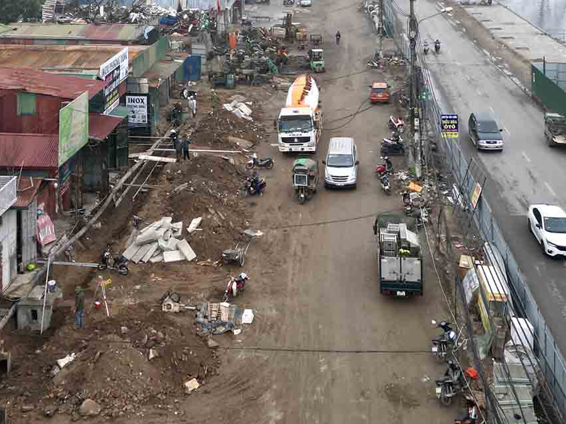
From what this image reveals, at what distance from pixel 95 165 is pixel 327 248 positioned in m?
8.40

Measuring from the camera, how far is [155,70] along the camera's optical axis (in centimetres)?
4485

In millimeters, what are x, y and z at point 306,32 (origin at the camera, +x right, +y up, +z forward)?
(1930, 14597, 72471)

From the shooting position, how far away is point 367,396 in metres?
17.9

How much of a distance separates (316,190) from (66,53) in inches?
537

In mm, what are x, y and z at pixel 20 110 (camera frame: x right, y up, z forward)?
(-7425, 2867, 25188)

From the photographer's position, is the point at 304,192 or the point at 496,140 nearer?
the point at 304,192

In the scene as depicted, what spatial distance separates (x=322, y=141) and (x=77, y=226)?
50.3 ft

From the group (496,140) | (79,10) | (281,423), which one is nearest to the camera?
(281,423)

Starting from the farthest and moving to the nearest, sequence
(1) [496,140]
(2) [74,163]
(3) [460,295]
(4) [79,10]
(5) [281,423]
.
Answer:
1. (4) [79,10]
2. (1) [496,140]
3. (2) [74,163]
4. (3) [460,295]
5. (5) [281,423]

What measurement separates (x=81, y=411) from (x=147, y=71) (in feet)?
95.4

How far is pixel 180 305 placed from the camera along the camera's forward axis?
70.8 ft

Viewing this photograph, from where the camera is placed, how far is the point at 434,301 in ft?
73.9

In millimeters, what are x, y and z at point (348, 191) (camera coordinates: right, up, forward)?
(2297, 717, 31674)

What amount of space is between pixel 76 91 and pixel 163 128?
1177 cm

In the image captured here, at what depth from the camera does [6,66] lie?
35509 millimetres

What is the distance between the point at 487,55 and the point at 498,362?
150 feet

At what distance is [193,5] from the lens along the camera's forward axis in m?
74.7

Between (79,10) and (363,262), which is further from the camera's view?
(79,10)

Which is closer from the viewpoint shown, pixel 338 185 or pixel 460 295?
pixel 460 295

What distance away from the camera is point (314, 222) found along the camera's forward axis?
28524 mm

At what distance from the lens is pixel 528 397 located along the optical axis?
16.7 metres

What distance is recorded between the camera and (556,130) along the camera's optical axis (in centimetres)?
3769
